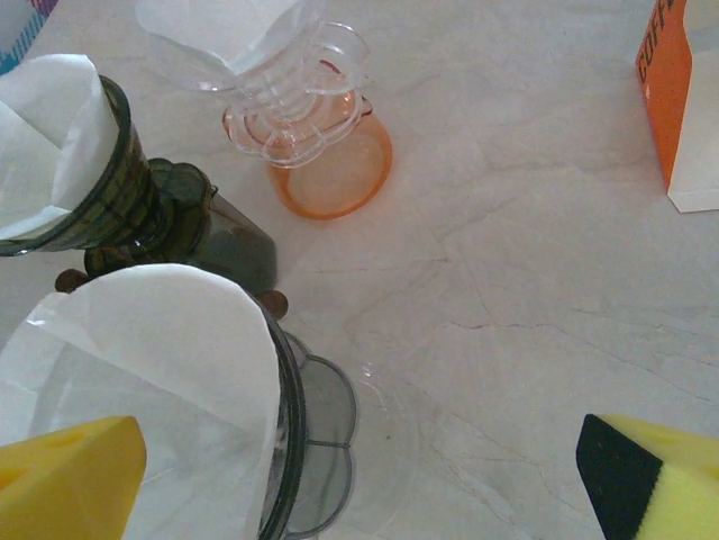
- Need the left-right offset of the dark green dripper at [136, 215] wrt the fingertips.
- Something like 11.9 centimetres to the left.
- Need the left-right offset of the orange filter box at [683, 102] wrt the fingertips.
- Something like 18.4 centimetres to the right.
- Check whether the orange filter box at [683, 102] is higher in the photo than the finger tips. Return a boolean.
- True.
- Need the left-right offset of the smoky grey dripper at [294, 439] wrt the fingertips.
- Something like 1.7 centimetres to the left.
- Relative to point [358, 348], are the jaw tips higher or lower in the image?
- In the image, the jaw tips appear lower than point [358, 348].
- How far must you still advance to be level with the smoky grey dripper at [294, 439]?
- 1.7 centimetres or so.
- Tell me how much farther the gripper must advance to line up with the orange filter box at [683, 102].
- About 19.8 centimetres, forward only.
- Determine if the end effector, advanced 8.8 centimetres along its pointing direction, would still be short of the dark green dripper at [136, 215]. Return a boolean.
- true
